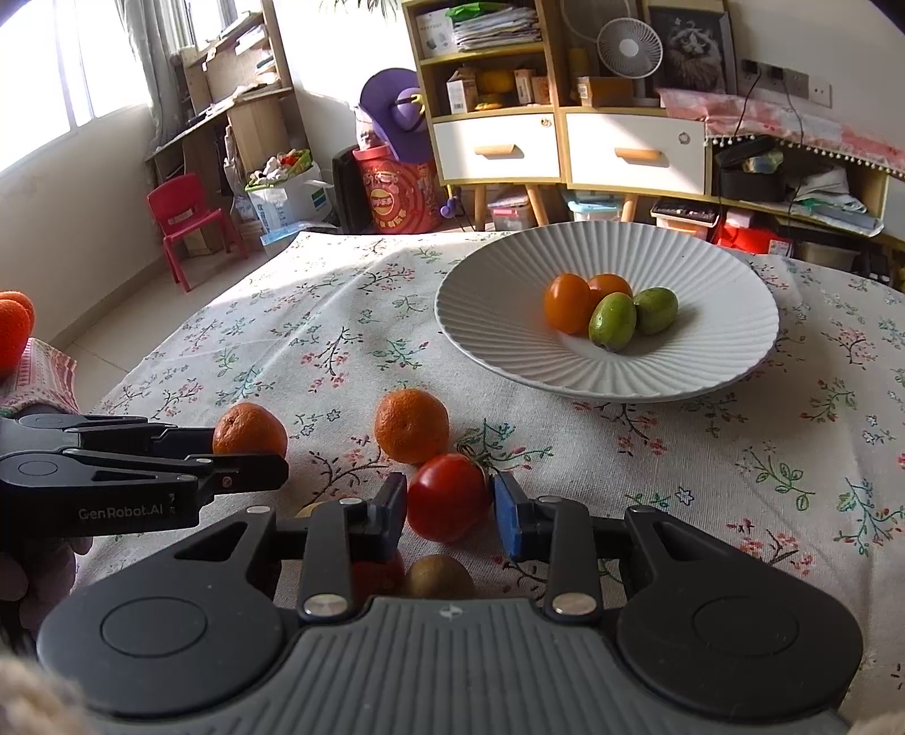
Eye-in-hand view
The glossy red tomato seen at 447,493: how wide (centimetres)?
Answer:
about 3.2 cm
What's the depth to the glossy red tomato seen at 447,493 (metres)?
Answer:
about 0.136 m
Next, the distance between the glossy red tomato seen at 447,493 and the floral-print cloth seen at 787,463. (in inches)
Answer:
about 6.3 in
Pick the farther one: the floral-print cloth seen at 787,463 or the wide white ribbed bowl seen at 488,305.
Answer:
the wide white ribbed bowl
